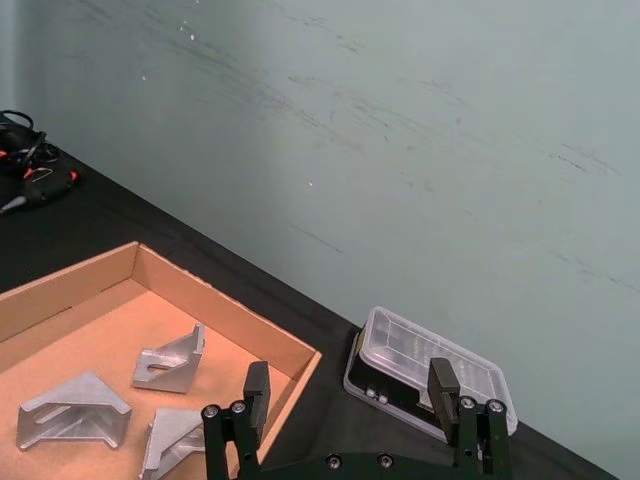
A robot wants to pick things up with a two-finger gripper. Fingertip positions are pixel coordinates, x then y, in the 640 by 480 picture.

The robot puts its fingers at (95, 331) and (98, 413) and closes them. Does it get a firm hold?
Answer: No

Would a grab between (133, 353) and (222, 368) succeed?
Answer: Yes

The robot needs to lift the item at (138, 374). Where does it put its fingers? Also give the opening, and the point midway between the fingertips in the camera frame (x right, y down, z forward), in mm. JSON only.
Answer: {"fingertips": [[171, 328], [188, 403]], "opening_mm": 72, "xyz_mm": [-105, 92, 296]}

